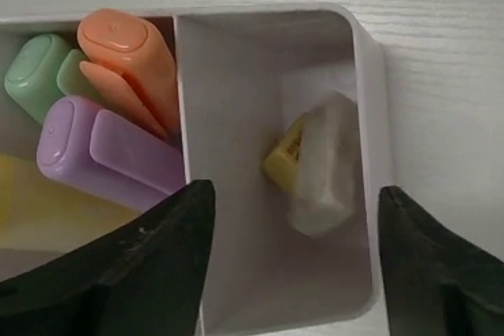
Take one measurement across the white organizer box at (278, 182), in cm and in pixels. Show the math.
True size ≈ 9.2 cm
Opposite edges: (252, 9), (301, 326)
Size in pixels = sqrt((301 - 252)^2 + (326 - 9)^2) = 321 px
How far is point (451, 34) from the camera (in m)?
0.214
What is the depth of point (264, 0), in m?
0.233
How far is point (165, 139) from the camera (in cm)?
15.8
